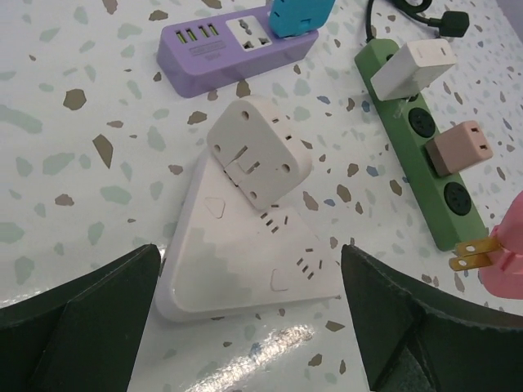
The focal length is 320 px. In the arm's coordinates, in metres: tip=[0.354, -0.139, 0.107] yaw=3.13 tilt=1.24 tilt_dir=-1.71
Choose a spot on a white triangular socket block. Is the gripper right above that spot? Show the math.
White triangular socket block: at (245, 252)
Going straight down, the gripper lands at: (221, 268)
Gap right in the image ≈ 0.016 m
Gap up in the image ≈ 0.011 m
Image right, in the arm's axes = (cos(yaw), sin(yaw)) = (cos(3.13), sin(3.13)) = (-1.000, 0.012)
Image up, in the arm's axes = (-sin(yaw), cos(yaw)) = (-0.012, -1.000)
Move = gap right · image right + gap up · image up = 0.016 · (-1.000, 0.012) + 0.011 · (-0.012, -1.000) = (-0.016, -0.011) m
Target = tip + move = (0.354, -0.139) + (-0.016, -0.011) = (0.338, -0.150) m
Distance to move = √((-0.016)² + (-0.011)²) = 0.019 m
Lined up (within 0.02 m)? 0.019 < 0.02, so yes
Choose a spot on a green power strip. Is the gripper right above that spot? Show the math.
Green power strip: at (417, 154)
Going straight down, the gripper lands at: (221, 268)
Gap right in the image ≈ 0.208 m
Gap up in the image ≈ 0.133 m
Image right, in the arm's axes = (cos(yaw), sin(yaw)) = (cos(3.13), sin(3.13)) = (-1.000, 0.012)
Image up, in the arm's axes = (-sin(yaw), cos(yaw)) = (-0.012, -1.000)
Move = gap right · image right + gap up · image up = 0.208 · (-1.000, 0.012) + 0.133 · (-0.012, -1.000) = (-0.210, -0.131) m
Target = tip + move = (0.354, -0.139) + (-0.210, -0.131) = (0.144, -0.270) m
Distance to move = √((-0.210)² + (-0.131)²) = 0.248 m
Lined up (within 0.02 m)? 0.248 ≥ 0.02, so no
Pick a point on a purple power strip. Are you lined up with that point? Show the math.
Purple power strip: at (230, 45)
Going straight down, the gripper lands at: (221, 268)
Gap right in the image ≈ -0.001 m
Gap up in the image ≈ 0.190 m
Image right, in the arm's axes = (cos(yaw), sin(yaw)) = (cos(3.13), sin(3.13)) = (-1.000, 0.012)
Image up, in the arm's axes = (-sin(yaw), cos(yaw)) = (-0.012, -1.000)
Move = gap right · image right + gap up · image up = -0.001 · (-1.000, 0.012) + 0.190 · (-0.012, -1.000) = (-0.001, -0.190) m
Target = tip + move = (0.354, -0.139) + (-0.001, -0.190) = (0.353, -0.329) m
Distance to move = √((-0.001)² + (-0.190)²) = 0.190 m
Lined up (within 0.02 m)? 0.190 ≥ 0.02, so no
